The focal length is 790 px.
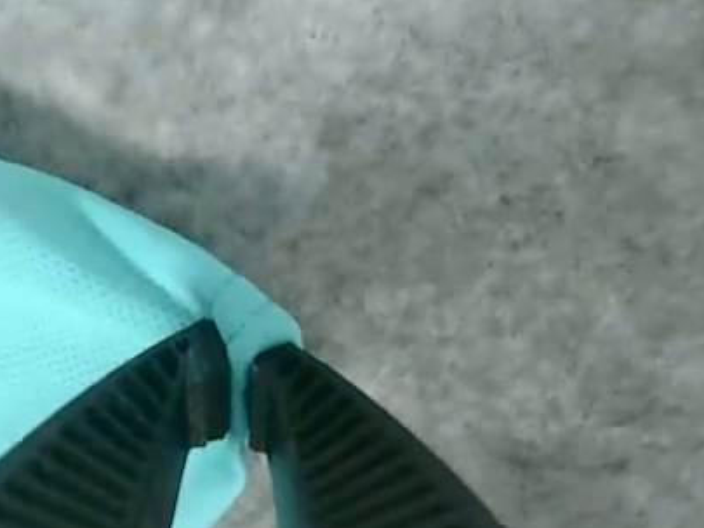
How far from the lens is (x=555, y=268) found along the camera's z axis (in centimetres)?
14.5

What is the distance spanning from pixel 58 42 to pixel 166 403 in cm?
6.0

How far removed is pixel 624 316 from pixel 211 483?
0.263 feet

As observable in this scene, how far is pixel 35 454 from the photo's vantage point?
9.4 cm

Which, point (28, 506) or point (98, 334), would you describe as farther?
point (98, 334)

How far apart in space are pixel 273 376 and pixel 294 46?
0.052 meters

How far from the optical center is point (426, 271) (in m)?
0.143

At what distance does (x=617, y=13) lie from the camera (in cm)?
12.8

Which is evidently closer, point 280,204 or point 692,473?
point 280,204

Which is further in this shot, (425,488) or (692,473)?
(692,473)

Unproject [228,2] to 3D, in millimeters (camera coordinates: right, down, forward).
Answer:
(-19, -41, 121)

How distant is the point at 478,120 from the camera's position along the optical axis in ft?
0.435

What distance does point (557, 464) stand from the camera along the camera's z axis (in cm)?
16.2

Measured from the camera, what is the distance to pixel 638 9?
0.420 feet

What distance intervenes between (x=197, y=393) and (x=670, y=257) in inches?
3.39

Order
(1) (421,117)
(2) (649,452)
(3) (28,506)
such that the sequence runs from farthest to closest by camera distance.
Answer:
1. (2) (649,452)
2. (1) (421,117)
3. (3) (28,506)

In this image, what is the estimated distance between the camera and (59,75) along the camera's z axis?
4.82 inches

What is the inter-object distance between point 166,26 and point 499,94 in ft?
0.182

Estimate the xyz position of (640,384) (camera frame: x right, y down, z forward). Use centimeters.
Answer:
(5.3, 2.2, 15.6)

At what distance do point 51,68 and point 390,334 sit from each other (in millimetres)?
75

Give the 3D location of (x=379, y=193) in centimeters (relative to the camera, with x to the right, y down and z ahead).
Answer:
(0.5, -1.2, 13.6)

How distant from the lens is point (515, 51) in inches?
5.06

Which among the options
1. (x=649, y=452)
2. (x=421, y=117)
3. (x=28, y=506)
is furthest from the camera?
(x=649, y=452)
